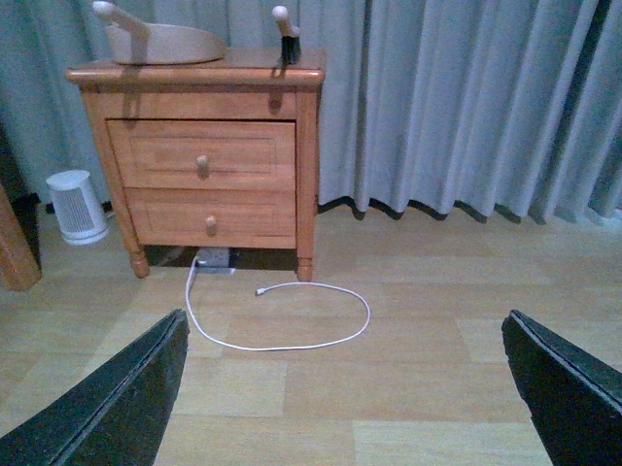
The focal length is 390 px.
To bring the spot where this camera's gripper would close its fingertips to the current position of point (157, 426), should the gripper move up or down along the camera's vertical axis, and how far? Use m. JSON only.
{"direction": "down", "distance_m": 0.020}

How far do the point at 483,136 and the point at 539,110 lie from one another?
141 mm

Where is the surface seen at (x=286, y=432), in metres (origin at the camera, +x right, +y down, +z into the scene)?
(-0.039, 0.322, 0.634)

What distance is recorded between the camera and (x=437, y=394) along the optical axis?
2.305 feet

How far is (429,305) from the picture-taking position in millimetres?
918

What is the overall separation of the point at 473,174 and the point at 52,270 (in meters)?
1.186

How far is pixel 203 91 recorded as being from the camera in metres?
0.717

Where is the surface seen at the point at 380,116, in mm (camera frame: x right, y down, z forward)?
(186, -318, 1018)

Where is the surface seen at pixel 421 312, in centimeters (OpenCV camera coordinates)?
(25.9, 17.4, 89.9)

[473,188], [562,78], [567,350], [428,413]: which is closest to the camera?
[567,350]

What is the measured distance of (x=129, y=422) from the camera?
0.075m

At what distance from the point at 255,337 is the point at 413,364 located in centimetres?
32.8

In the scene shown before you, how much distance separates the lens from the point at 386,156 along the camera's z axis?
1.078 metres

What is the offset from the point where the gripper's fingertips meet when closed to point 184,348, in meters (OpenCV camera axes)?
(-0.041, 0.007, 0.001)

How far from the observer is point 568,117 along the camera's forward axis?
3.238ft

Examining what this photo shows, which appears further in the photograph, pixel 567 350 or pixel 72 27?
pixel 72 27

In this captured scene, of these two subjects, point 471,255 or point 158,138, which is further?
point 471,255

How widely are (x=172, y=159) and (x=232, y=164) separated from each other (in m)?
0.125

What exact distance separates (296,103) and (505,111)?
59.5cm

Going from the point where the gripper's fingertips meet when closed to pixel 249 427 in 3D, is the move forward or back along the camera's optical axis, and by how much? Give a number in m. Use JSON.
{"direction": "forward", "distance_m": 0.542}

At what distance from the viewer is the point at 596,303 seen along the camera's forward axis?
0.915 metres

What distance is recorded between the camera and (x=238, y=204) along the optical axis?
2.762ft

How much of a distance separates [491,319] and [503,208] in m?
0.531

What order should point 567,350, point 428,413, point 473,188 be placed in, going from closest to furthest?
point 567,350 < point 428,413 < point 473,188

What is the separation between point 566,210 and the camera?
1193mm

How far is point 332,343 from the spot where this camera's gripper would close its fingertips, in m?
0.736
